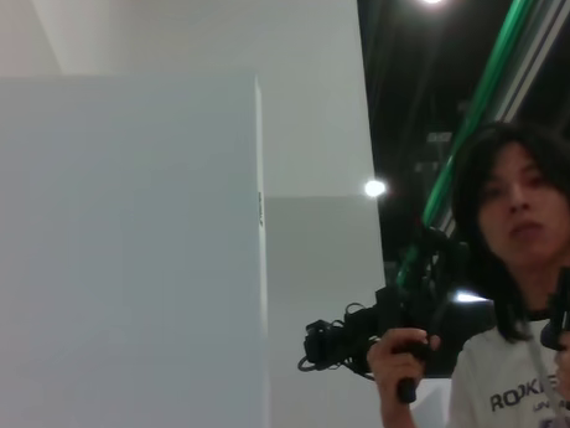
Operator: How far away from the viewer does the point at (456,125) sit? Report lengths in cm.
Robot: 453.0 centimeters, roughly.
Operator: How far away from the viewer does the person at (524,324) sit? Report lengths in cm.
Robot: 111.9 centimeters, roughly.
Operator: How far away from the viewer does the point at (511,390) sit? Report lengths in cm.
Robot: 109.9 centimeters, roughly.
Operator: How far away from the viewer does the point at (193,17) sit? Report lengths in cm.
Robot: 221.6 centimeters, roughly.
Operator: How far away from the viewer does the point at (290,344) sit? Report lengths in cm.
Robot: 177.2 centimeters, roughly.
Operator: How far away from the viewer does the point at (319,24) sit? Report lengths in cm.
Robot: 223.6 centimeters, roughly.
